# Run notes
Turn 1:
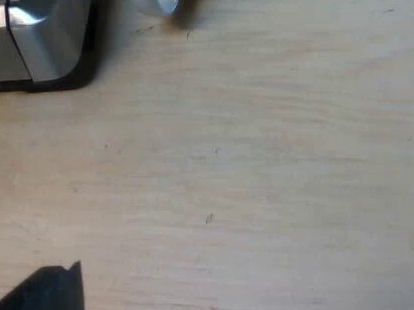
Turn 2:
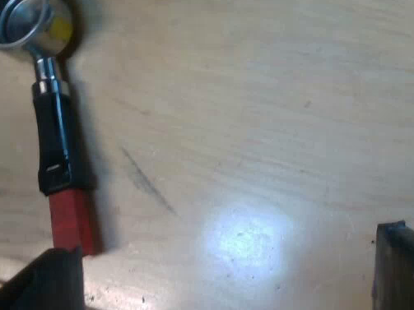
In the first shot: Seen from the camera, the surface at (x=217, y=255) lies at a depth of 288 mm.
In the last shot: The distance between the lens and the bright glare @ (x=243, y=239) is 325 mm.
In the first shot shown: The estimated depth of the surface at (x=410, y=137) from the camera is 294 mm.
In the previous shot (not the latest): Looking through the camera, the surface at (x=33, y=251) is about 312 mm away.
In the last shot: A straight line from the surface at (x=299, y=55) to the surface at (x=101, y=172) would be 160 mm long.
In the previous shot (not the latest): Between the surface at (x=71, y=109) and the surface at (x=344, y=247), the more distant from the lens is the surface at (x=71, y=109).
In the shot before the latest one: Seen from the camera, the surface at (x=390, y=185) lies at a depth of 285 mm.
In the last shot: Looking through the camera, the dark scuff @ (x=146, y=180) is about 350 mm away.
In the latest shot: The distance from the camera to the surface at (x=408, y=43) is 317 mm.
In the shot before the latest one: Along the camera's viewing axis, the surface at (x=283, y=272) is 277 mm out.
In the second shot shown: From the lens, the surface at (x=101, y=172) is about 360 mm away.
